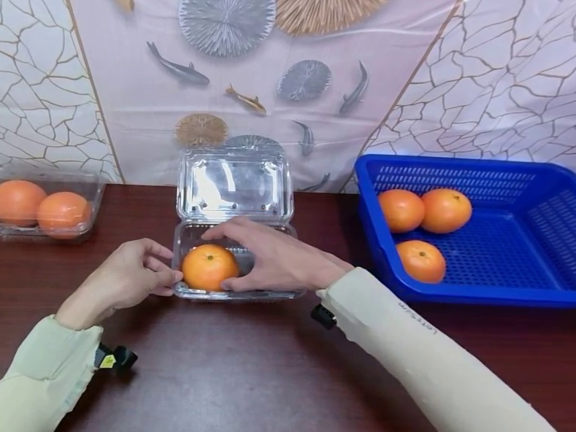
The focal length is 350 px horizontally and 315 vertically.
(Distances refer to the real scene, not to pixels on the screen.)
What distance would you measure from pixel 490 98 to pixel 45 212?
2.034ft

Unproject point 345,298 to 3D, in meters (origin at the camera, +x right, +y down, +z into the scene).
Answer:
(0.054, 0.088, 0.356)

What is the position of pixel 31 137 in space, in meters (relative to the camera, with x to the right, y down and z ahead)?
(-0.377, -0.130, 0.466)

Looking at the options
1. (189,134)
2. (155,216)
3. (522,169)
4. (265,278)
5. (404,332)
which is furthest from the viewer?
(522,169)

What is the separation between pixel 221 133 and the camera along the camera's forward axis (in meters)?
0.525

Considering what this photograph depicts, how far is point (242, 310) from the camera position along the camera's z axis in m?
0.477

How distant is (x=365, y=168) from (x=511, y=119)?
19.9cm

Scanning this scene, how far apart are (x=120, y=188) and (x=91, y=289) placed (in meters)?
0.337

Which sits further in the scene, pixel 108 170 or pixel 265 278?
pixel 108 170

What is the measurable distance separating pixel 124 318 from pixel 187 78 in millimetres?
356

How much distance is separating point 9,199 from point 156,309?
0.286 meters

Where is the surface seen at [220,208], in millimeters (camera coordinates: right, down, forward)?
(-103, -14, 539)

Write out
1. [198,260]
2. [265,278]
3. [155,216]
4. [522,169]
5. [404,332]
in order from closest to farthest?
[404,332] < [265,278] < [198,260] < [155,216] < [522,169]

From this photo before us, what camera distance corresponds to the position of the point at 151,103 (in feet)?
1.503

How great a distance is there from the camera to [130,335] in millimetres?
424

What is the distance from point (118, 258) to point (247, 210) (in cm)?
23.6

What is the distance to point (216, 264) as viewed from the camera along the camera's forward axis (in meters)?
0.440

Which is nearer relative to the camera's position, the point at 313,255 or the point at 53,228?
the point at 313,255

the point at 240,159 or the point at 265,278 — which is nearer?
the point at 265,278

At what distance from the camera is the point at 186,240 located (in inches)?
19.92

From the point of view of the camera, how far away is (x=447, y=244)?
0.629m

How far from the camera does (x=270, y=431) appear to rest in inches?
15.35

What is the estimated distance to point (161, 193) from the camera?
2.046 ft
